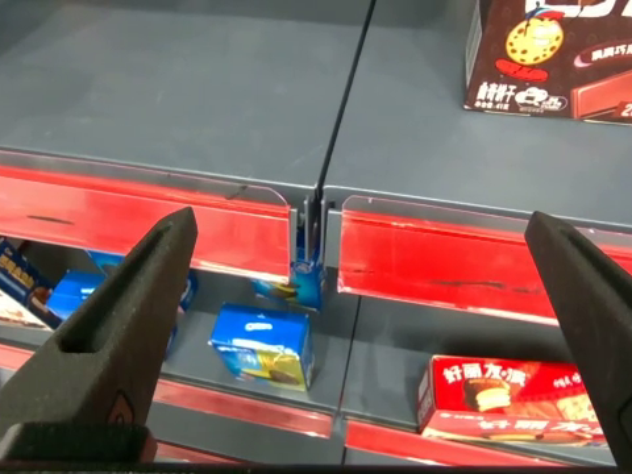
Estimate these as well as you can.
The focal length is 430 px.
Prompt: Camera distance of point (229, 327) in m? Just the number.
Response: 0.469

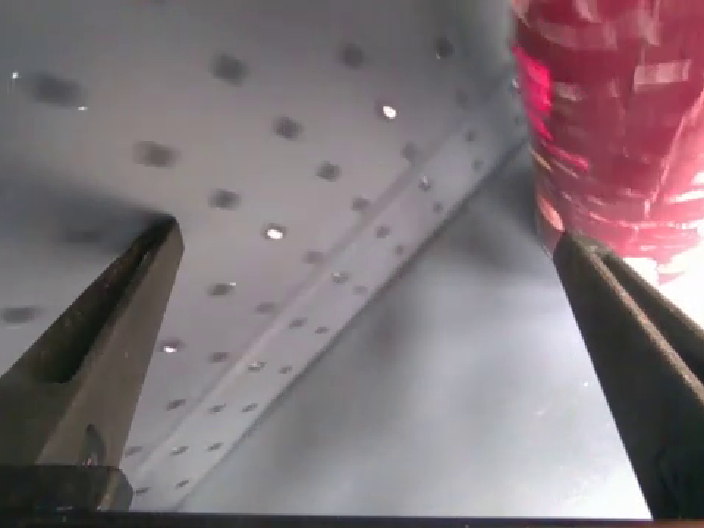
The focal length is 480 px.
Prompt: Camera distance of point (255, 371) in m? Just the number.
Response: 0.190

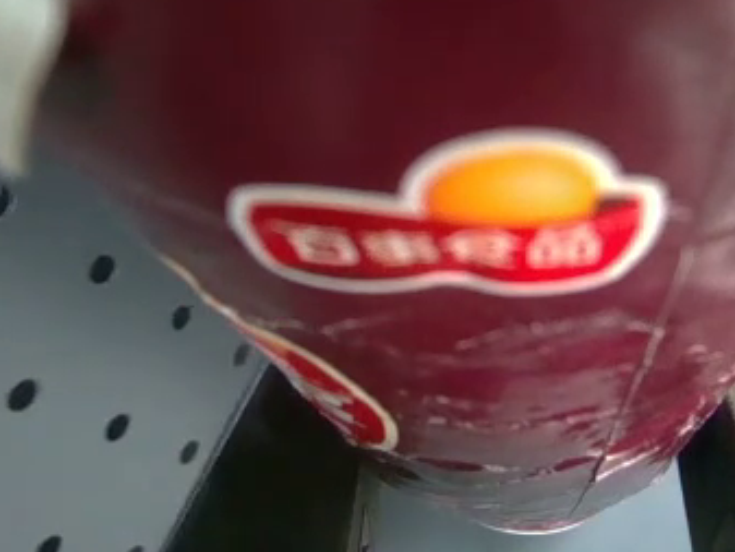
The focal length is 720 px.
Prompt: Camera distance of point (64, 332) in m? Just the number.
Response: 0.127

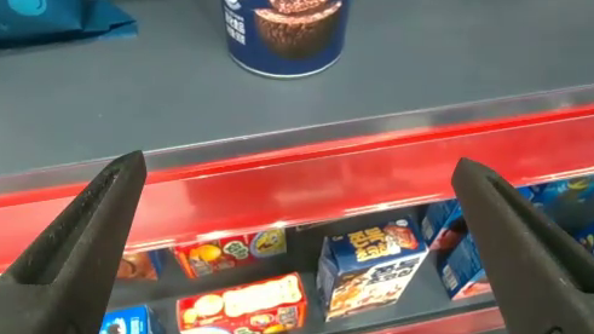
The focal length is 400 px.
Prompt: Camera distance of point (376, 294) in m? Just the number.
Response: 0.484

